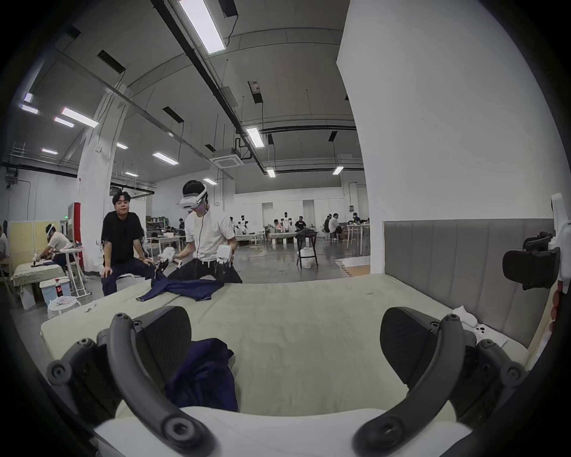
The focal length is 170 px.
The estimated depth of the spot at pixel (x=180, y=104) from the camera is 4.07 m.
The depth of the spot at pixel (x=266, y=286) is 1.07 m.
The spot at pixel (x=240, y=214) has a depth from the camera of 8.72 m.
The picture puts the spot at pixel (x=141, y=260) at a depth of 1.41 m.
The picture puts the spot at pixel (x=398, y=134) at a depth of 0.89 m.
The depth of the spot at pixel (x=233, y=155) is 5.19 m.
